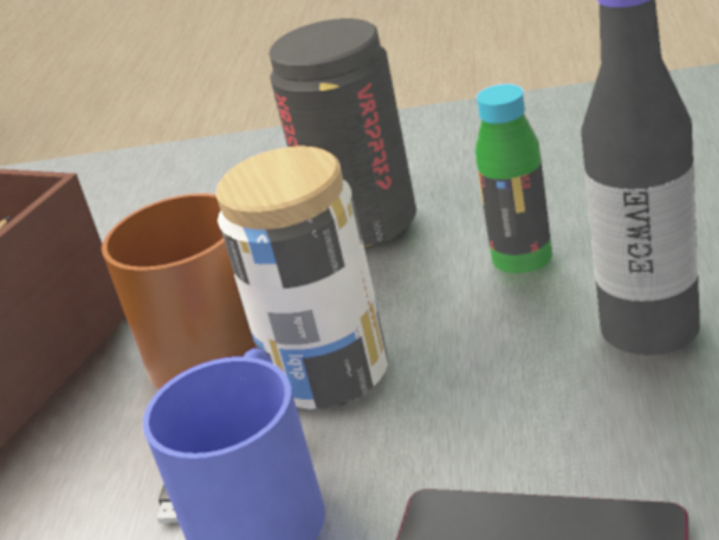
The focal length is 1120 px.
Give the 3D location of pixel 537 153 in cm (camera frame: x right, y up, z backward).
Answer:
(11.7, 7.6, -73.2)

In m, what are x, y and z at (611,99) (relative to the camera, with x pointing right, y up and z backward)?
(0.134, 0.091, -0.597)

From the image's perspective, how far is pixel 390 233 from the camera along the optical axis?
2.720 ft

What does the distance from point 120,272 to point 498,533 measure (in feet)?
0.915

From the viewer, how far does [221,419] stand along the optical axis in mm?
621

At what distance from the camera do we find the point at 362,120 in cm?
77.7

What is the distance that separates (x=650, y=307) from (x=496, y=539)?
17.6cm

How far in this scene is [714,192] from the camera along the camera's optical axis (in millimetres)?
808

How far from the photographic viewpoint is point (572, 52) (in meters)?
2.787

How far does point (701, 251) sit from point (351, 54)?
26.9 cm

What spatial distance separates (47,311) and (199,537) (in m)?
0.238

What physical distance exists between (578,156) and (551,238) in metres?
0.120

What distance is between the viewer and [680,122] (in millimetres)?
601

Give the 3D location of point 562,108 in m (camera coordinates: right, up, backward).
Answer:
(0.176, 0.139, -0.966)

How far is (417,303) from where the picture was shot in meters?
0.763

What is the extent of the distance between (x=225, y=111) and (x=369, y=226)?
84.33 inches

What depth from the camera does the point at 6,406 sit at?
0.719 m

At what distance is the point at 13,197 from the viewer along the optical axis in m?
0.793
